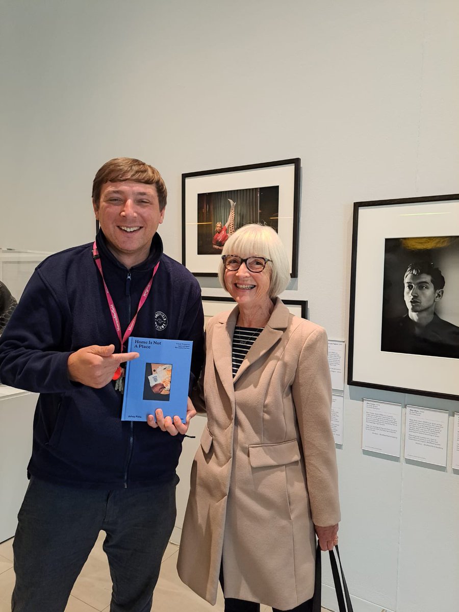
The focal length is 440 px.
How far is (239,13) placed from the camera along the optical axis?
7.60 ft

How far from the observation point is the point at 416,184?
1.90 metres

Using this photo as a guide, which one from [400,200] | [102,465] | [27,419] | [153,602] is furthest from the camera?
[27,419]

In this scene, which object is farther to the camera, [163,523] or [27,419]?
[27,419]

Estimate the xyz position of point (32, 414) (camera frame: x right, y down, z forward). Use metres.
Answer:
(-1.29, 0.72, 2.91)

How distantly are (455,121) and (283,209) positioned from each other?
824 mm

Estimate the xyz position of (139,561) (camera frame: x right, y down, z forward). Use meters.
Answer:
(-0.30, 0.87, 1.50)

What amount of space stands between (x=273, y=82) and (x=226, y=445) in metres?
1.80

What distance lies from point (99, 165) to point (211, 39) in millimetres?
1060

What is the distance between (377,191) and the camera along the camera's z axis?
2.00 meters

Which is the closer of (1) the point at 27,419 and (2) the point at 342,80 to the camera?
(2) the point at 342,80

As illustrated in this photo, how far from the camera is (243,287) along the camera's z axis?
1.46 m

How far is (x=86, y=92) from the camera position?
2957 mm

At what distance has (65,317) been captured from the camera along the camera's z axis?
136cm

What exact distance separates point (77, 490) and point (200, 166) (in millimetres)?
1825

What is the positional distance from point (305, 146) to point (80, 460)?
1.71 metres

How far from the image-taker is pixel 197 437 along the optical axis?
2.64 meters

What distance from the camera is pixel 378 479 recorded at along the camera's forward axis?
6.75 ft

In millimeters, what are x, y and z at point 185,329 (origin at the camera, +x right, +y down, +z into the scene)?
(-153, 82, 1528)

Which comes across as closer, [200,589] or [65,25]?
[200,589]

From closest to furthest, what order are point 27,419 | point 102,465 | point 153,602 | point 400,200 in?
point 102,465, point 400,200, point 153,602, point 27,419

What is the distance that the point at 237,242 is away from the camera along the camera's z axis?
4.79 ft

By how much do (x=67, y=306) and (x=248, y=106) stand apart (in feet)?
5.13
